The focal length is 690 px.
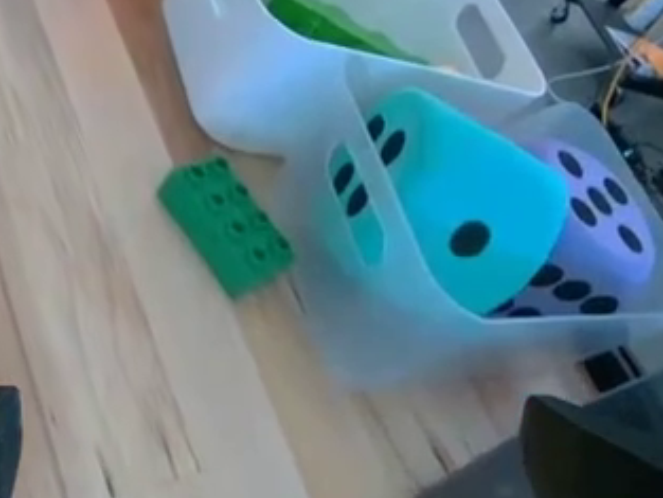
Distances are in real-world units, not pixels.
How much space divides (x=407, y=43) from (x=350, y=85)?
0.556 ft

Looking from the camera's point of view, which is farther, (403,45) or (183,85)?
(403,45)

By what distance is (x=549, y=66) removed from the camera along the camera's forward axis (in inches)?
116.61

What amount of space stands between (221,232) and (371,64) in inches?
4.12

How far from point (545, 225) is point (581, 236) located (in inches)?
1.45

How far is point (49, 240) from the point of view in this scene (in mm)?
274

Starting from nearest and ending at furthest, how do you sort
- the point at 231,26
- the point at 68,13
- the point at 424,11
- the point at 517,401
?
the point at 231,26 < the point at 68,13 < the point at 517,401 < the point at 424,11

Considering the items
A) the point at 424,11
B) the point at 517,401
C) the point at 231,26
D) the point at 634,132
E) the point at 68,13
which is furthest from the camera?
the point at 634,132

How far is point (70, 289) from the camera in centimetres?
26.7

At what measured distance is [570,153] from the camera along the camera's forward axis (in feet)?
1.244

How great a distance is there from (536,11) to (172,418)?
3.267m

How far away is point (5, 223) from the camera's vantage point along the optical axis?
26.6 centimetres

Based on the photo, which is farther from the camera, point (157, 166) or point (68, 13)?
point (68, 13)

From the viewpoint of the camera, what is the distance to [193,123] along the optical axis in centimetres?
36.5

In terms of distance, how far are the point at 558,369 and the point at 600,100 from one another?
2801 mm

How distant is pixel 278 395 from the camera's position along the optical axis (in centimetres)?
29.8

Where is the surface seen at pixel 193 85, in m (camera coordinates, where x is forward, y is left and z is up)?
(0.362, 0.073, 0.086)

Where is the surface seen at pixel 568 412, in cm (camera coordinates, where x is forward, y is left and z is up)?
(10.3, -3.3, -2.3)

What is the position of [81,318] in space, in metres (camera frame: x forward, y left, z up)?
(0.262, 0.100, -0.028)

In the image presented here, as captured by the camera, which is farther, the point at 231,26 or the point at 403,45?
the point at 403,45

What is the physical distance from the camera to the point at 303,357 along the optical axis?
31.9cm

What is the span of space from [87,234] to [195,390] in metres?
0.083

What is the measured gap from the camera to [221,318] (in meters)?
0.303
